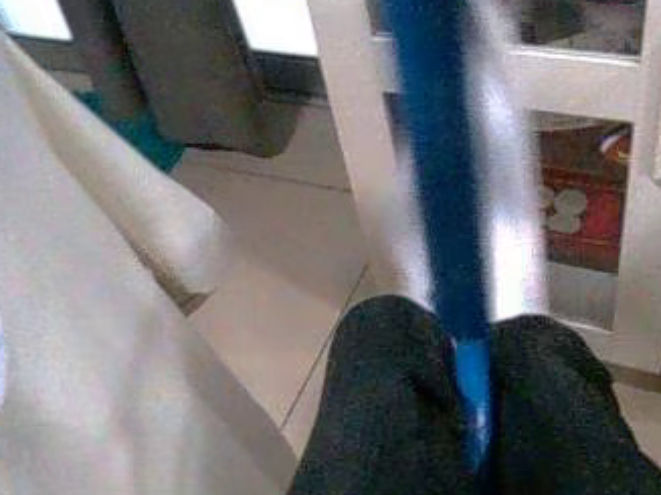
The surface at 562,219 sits 98 centimeters from the camera.
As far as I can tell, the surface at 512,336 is 8 centimeters from the camera.
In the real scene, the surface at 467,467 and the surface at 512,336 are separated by 2 centimeters, point to point.
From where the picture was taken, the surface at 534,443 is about 7 centimeters away.
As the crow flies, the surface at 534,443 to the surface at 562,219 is 95 centimeters.
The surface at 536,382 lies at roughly 8 centimeters from the camera.
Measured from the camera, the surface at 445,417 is 7 centimeters away.
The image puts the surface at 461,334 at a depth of 9 centimeters.
